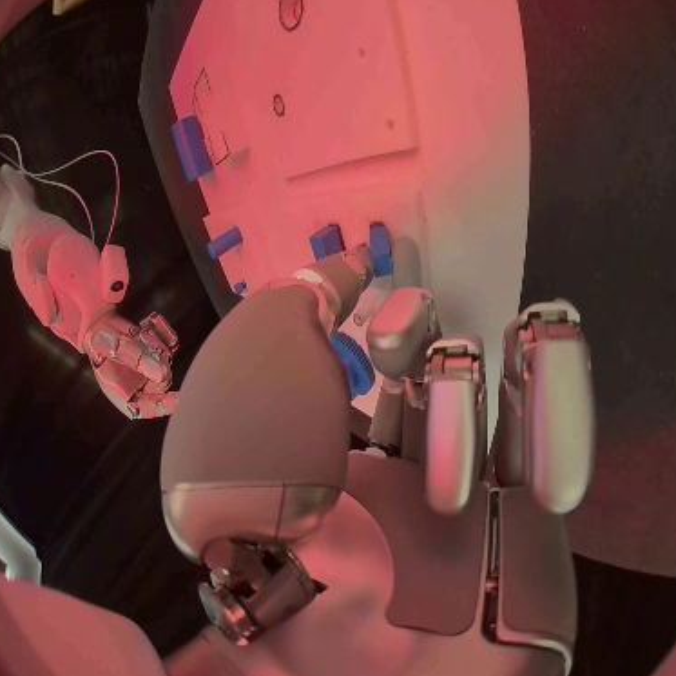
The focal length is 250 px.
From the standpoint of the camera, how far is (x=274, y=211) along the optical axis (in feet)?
0.665

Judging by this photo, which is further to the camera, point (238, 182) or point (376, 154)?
point (238, 182)

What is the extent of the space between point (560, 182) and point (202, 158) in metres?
0.312

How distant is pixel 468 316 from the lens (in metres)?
0.128

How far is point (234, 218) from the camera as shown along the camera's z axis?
24.4cm

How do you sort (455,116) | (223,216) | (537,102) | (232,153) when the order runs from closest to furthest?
(537,102) → (455,116) → (232,153) → (223,216)

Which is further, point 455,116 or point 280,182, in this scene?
point 280,182

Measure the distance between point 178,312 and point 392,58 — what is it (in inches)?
49.01

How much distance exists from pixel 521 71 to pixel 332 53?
0.087 m

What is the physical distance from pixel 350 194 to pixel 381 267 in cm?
3.9

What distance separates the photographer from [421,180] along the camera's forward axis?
105mm

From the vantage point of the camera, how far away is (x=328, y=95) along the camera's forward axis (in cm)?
10.4

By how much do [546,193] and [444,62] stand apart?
60 mm

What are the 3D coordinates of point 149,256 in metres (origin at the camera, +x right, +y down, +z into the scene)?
(-0.837, -0.265, 0.886)

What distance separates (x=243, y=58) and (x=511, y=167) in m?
0.184

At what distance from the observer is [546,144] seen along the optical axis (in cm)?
6.0

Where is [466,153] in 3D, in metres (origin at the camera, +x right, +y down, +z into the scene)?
(0.054, -0.063, 0.084)

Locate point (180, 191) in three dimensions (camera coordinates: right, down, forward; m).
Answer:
(-0.321, -0.225, 0.402)

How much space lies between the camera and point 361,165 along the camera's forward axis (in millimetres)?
123

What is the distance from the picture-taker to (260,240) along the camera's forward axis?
0.786 ft

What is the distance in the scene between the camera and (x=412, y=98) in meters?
0.084

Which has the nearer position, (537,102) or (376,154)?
(537,102)

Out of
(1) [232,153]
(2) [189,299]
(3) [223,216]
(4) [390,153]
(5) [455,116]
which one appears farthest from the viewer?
(2) [189,299]
